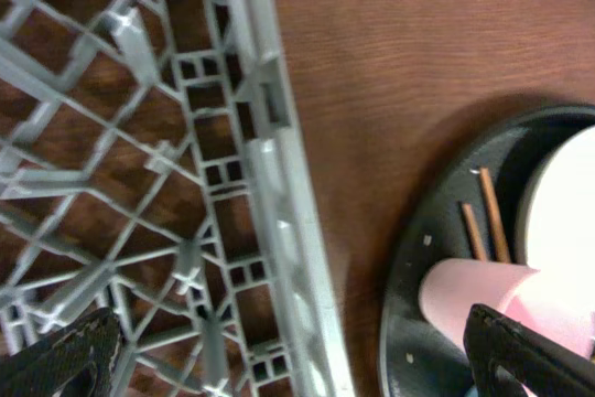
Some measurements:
distance, fingertips to the pink cup at (530, 296):
192 millimeters.
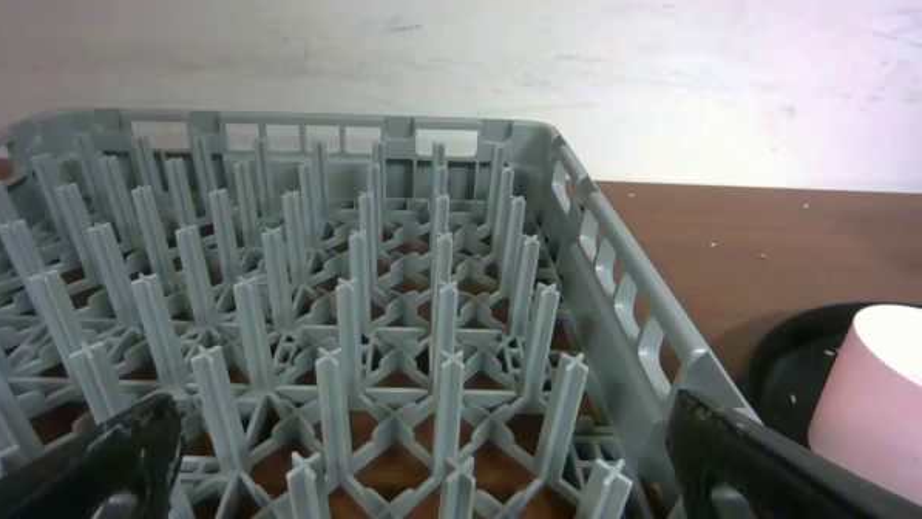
distance, fingertips to the pink cup at (865, 428):
268 millimeters.
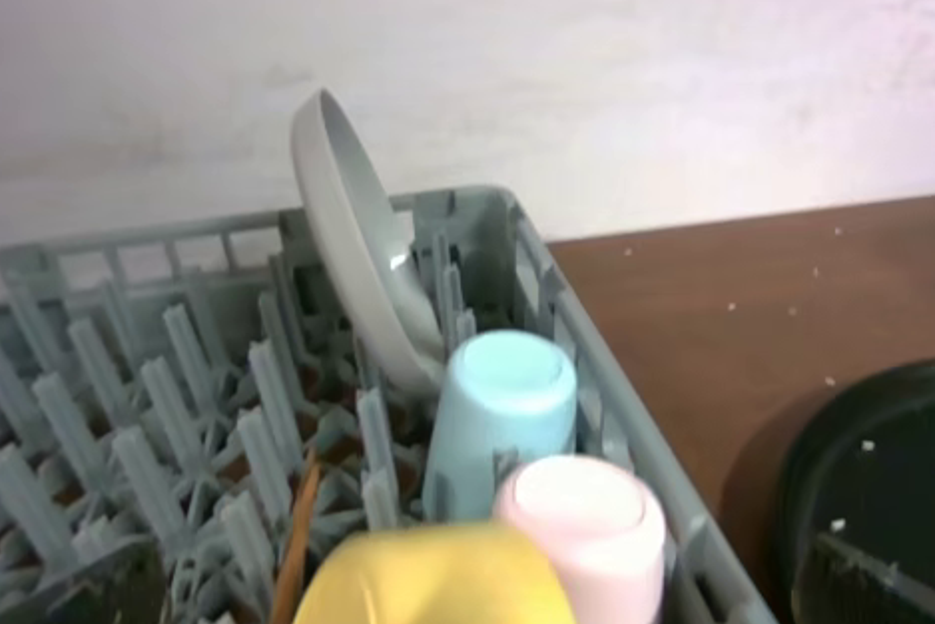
distance, fingertips to the yellow bowl at (433, 621):
89 millimeters.
